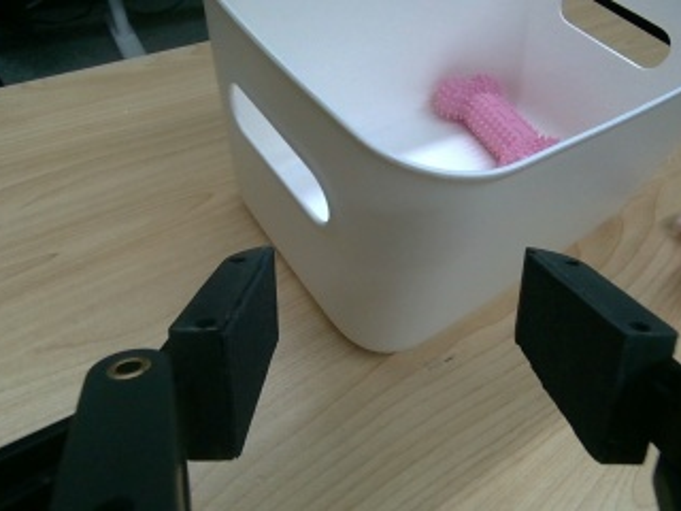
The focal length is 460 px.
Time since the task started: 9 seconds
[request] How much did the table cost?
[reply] I can't tell from the photo how much the table cost.
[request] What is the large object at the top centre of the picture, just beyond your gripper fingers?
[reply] It is a white plastic storage bin with cut-out handles.
[request] Camera distance of the bone toy near x=496, y=118?
[reply] 0.339 meters
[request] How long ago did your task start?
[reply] My task started 9 seconds ago.
[request] Compare the depth of point x=209, y=390 and point x=62, y=401; which is closer to the camera?
[reply] point x=209, y=390
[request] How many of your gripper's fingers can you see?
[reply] I can see two of my gripper's fingers.
